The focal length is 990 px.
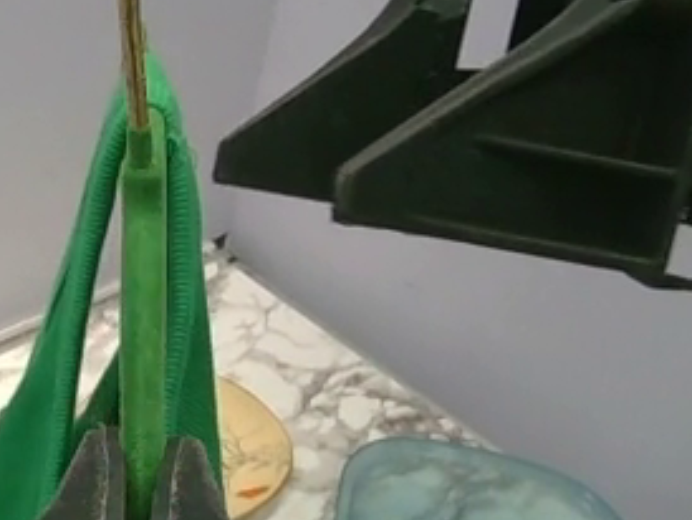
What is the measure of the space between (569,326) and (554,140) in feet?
2.537

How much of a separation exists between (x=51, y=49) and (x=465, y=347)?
1.716ft

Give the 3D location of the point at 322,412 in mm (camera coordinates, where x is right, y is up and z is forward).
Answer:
(-26, -155, 1006)

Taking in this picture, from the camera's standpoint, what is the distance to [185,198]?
160 millimetres

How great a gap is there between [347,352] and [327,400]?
87 mm

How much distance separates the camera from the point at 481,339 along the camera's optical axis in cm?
106.5

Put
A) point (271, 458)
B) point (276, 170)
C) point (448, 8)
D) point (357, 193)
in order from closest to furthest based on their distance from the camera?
1. point (357, 193)
2. point (276, 170)
3. point (448, 8)
4. point (271, 458)

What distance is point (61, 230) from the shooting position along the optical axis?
39.17 inches

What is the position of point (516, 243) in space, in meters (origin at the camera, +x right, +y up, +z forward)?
(0.039, 0.003, 0.242)

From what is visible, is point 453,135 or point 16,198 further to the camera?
point 16,198

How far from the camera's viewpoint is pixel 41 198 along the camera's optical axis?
0.948 metres

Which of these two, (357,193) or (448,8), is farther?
(448,8)

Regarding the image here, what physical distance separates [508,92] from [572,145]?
22mm

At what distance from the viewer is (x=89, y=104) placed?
3.073ft

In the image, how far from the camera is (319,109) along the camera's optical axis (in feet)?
0.999

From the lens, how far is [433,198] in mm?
232

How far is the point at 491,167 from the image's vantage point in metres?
0.238

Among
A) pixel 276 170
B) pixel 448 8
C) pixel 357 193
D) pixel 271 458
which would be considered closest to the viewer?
pixel 357 193

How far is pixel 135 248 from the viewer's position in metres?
0.142

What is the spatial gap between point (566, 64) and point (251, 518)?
0.692 m

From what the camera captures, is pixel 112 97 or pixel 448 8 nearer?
pixel 448 8

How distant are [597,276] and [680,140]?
2.404ft

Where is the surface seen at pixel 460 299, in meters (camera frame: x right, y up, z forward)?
(0.117, -0.042, 1.065)
